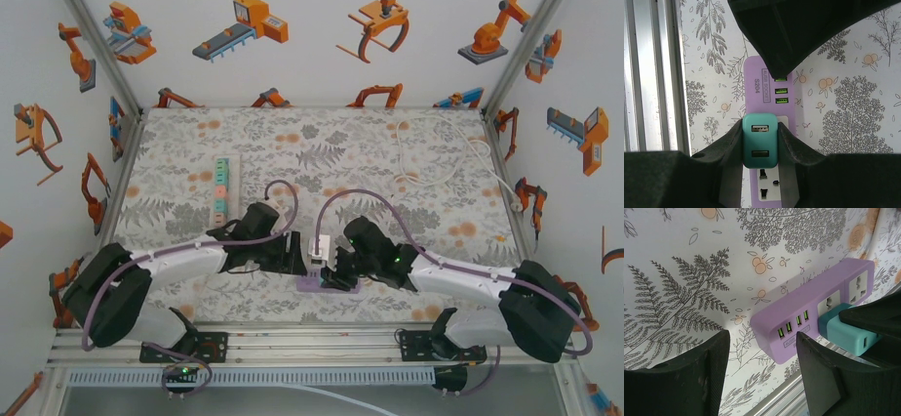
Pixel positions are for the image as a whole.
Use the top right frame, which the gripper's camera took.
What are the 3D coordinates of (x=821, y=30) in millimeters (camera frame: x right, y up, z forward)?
(36, 45, 105)

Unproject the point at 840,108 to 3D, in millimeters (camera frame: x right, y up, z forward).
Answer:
(90, -6, 197)

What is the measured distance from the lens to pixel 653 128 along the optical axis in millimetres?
203

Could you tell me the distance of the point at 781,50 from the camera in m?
0.123

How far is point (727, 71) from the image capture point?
0.201 meters

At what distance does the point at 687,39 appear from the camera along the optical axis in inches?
7.97

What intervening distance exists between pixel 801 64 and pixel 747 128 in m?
0.114

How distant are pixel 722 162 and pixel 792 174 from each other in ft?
0.086

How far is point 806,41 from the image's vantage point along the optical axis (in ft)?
0.373

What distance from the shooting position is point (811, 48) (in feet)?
0.387

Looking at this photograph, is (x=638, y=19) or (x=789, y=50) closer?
(x=789, y=50)

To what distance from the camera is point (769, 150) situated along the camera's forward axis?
0.120 m

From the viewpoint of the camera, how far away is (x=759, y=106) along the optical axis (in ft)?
0.552

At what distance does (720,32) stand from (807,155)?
0.591 feet

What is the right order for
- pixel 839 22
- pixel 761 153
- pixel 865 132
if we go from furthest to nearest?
1. pixel 865 132
2. pixel 761 153
3. pixel 839 22

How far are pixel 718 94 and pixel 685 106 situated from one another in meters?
0.043

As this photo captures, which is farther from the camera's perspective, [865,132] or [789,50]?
[865,132]
